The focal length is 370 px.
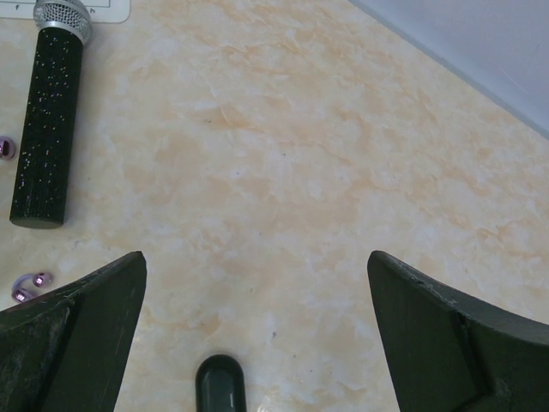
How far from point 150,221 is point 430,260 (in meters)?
0.285

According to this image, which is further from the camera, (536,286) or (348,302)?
(536,286)

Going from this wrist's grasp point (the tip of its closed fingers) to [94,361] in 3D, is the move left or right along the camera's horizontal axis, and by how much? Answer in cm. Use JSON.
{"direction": "left", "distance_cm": 4.3}

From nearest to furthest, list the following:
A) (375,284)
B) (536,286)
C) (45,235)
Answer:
1. (375,284)
2. (45,235)
3. (536,286)

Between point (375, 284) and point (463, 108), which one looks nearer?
point (375, 284)

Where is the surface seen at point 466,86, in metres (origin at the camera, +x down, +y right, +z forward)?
(-0.154, 0.247, 0.481)

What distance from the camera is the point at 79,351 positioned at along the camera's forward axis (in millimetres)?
92

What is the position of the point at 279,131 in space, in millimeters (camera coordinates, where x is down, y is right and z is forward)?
(-80, 5, 402)

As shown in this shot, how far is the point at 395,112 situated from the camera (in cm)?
44.4

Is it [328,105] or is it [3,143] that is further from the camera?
[328,105]

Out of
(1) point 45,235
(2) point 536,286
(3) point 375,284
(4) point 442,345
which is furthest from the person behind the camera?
(2) point 536,286

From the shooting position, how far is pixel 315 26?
1.518ft

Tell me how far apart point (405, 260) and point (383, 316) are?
0.885 ft

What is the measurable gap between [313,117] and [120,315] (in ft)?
1.118

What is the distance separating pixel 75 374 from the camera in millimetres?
91

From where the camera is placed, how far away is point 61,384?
0.274 feet

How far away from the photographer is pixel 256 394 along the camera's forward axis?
0.313 meters

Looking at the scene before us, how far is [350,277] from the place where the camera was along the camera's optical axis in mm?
365

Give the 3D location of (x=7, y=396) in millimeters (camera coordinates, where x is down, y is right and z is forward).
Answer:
(35, -49, 66)

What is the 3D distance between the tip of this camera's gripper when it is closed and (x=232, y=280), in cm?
20.0

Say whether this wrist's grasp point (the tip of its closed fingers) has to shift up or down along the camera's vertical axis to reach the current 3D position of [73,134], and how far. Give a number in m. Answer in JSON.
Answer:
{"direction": "up", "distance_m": 0.087}

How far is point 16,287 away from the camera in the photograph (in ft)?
0.983

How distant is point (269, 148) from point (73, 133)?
0.189 m

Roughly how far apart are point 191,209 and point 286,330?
14.3 cm

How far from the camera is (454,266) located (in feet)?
1.288

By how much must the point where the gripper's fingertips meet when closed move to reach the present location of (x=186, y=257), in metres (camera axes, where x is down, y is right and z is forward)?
(0.025, -0.074, 0.190)

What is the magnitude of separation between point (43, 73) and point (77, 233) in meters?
0.148
